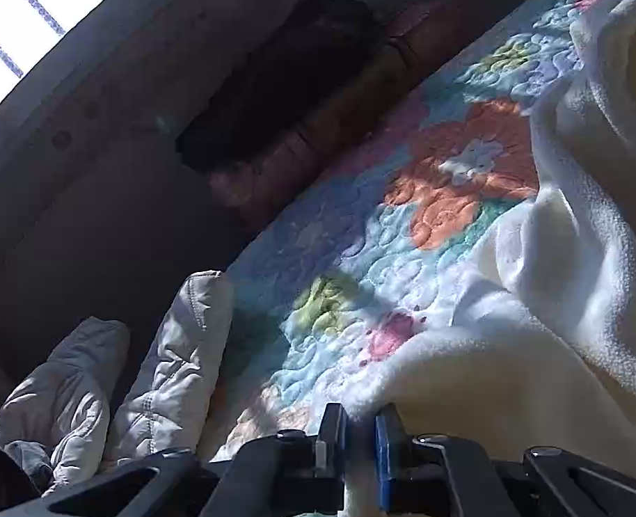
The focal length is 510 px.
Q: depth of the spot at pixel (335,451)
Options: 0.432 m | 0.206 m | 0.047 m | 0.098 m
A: 0.098 m
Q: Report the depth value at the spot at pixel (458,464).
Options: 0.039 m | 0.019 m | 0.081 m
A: 0.081 m
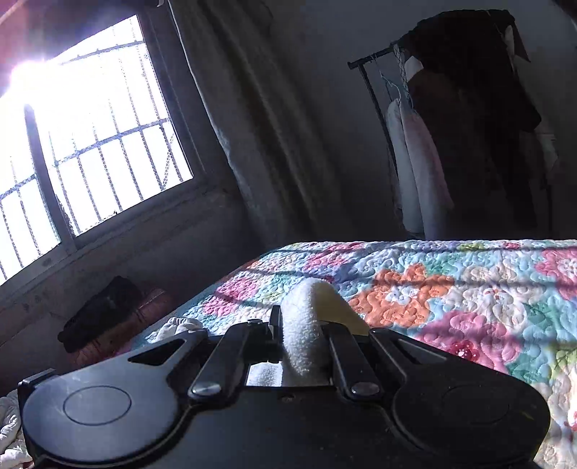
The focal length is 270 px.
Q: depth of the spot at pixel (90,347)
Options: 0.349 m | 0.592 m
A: 0.592 m
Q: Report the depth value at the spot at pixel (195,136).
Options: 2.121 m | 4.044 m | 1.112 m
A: 1.112 m
